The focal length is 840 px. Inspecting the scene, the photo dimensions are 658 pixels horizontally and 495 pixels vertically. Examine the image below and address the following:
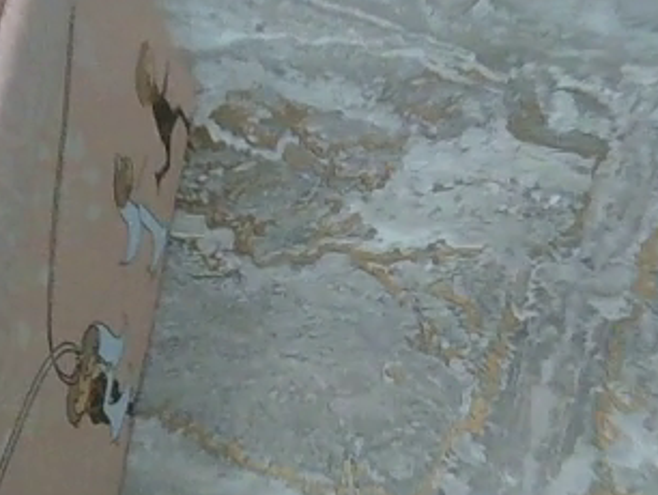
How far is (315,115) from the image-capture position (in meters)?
0.217

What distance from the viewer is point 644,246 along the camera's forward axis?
0.195m

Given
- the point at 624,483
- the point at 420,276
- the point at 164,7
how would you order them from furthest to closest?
the point at 164,7, the point at 420,276, the point at 624,483

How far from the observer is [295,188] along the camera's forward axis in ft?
0.693

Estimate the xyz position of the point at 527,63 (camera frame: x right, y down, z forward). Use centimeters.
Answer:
(5.0, -4.6, 21.4)

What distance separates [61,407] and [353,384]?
0.067m

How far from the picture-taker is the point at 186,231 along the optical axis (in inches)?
8.32

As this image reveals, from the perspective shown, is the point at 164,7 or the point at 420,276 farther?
the point at 164,7

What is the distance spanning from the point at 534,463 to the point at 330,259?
6.8cm

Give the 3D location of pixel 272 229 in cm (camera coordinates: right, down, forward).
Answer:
(-1.4, -0.4, 20.8)

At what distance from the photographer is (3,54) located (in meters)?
0.126

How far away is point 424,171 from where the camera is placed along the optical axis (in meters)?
0.208

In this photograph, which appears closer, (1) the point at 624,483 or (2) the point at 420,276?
(1) the point at 624,483

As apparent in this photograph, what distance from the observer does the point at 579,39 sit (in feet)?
0.703

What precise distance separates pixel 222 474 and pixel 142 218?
6.0 centimetres

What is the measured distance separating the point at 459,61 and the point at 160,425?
0.116 meters

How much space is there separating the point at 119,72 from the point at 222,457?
0.285 ft

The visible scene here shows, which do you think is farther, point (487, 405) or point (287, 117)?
point (287, 117)

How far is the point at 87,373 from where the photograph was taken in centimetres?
16.6

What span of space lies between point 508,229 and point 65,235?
0.102 m

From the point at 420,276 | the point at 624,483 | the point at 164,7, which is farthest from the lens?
the point at 164,7

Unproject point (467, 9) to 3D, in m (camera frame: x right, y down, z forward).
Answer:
(0.036, -0.061, 0.221)

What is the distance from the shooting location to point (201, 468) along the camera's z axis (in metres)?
0.191
